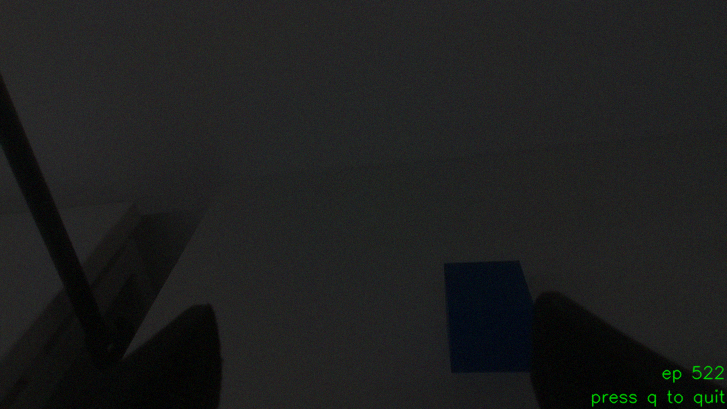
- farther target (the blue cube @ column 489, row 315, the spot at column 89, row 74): spot at column 89, row 74
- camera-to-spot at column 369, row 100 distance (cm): 61.2
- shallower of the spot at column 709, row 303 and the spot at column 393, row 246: spot at column 709, row 303
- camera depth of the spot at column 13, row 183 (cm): 67.8
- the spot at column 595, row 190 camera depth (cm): 52.7
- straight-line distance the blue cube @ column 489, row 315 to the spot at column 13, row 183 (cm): 66.3
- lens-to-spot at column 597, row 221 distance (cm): 47.5
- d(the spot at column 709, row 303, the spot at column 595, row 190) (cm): 18.8
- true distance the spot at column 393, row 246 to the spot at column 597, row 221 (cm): 18.9
